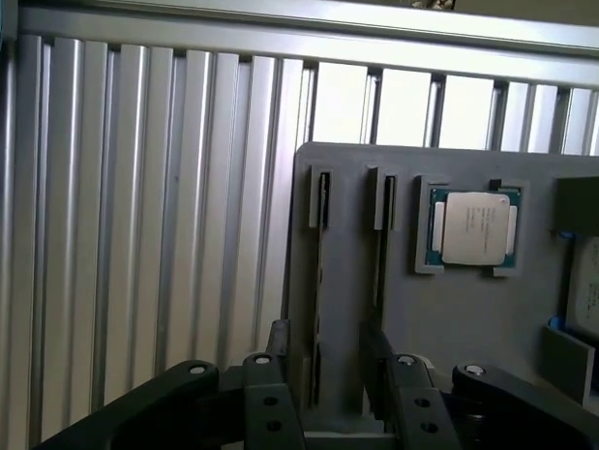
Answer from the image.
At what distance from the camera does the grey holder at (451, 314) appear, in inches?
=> 9.5 inches
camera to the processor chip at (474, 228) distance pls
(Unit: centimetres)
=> 22.3 centimetres
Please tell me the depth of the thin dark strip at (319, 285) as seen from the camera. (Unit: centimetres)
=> 22.4 centimetres
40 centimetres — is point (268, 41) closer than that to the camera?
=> yes
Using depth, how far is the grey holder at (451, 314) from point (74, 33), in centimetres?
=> 29.3 centimetres
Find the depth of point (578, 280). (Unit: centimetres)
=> 22.8 centimetres
